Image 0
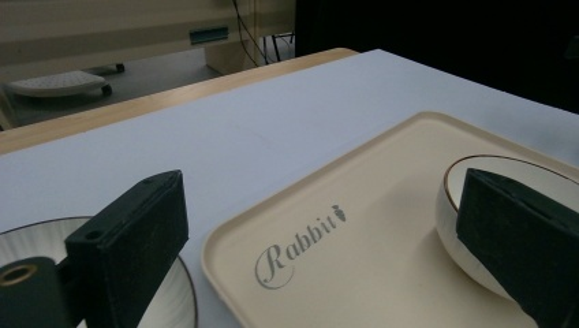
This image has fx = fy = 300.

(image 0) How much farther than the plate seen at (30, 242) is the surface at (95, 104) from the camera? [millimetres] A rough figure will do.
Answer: 1259 millimeters, approximately.
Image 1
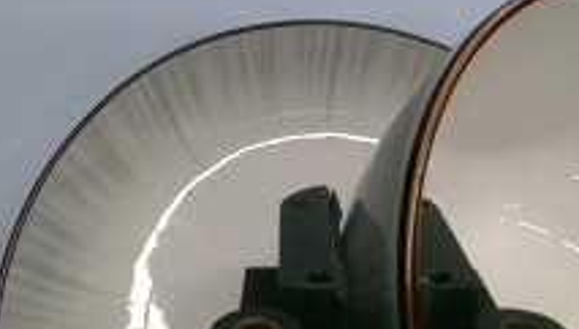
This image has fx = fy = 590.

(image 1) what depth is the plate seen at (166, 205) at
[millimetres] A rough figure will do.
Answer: Roughly 168 millimeters from the viewpoint.
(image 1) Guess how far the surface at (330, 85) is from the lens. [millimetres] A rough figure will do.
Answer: About 187 millimeters from the camera.
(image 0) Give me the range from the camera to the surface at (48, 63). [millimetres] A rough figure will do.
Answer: 1075 millimeters, roughly.
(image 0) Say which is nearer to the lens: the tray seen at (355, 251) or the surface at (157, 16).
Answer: That's the tray seen at (355, 251).
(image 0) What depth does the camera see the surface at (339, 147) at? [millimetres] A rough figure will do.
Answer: 355 millimeters or so.
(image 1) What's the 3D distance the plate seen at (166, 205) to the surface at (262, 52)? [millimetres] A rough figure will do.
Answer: My estimate is 52 millimeters.
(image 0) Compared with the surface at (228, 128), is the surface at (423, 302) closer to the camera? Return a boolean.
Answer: true
